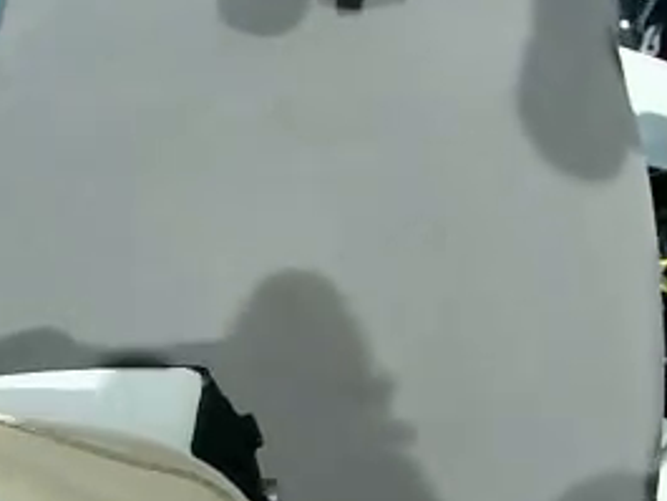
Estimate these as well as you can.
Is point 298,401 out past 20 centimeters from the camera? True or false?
true
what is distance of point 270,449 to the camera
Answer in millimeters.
369 millimeters
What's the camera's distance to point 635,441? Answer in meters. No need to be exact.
0.42 meters
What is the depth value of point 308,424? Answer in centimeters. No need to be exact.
38 centimeters
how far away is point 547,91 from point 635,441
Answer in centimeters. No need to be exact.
34 centimeters
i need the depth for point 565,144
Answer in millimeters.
454 millimeters
